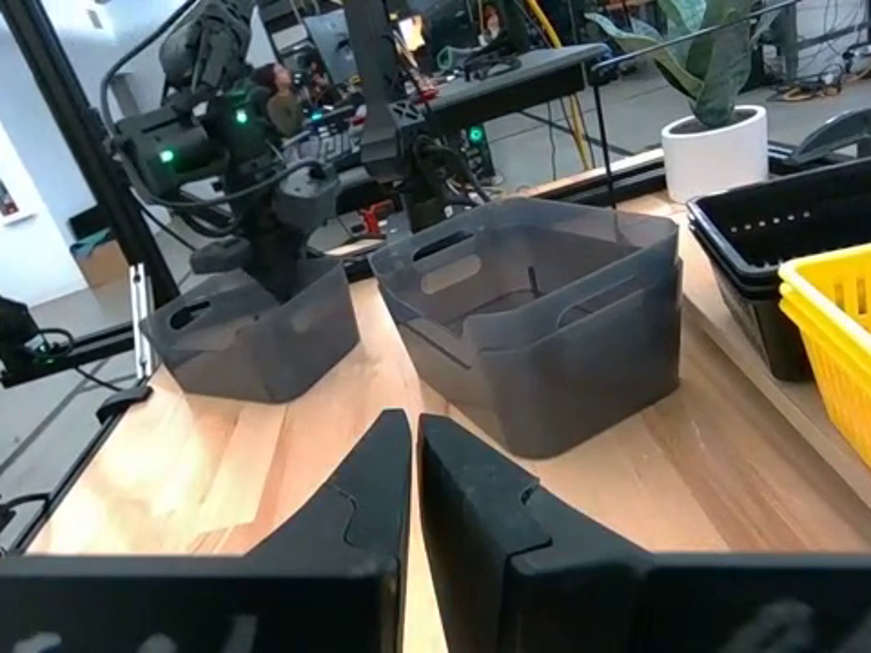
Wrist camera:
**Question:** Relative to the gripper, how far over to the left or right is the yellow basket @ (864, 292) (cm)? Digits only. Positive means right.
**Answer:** 18.7

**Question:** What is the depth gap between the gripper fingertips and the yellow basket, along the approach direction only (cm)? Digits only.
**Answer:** 12.4

